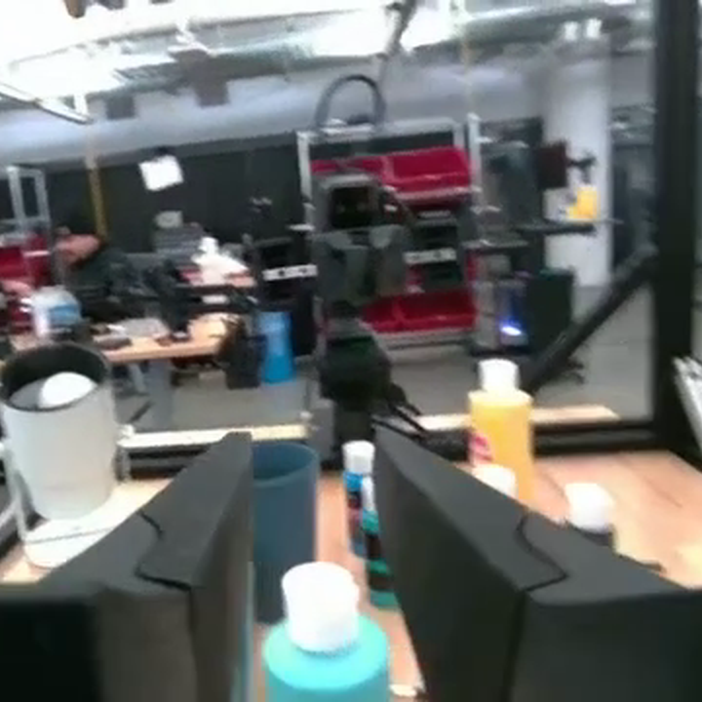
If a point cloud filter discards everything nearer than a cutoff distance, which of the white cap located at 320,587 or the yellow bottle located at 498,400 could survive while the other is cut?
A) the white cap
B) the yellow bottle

B

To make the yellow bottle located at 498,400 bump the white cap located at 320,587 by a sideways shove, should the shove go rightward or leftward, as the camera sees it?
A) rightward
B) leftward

B

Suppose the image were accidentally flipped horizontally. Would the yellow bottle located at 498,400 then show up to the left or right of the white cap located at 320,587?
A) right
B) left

B

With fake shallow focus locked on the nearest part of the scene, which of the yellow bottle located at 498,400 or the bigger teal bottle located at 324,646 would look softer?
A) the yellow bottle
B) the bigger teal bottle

A

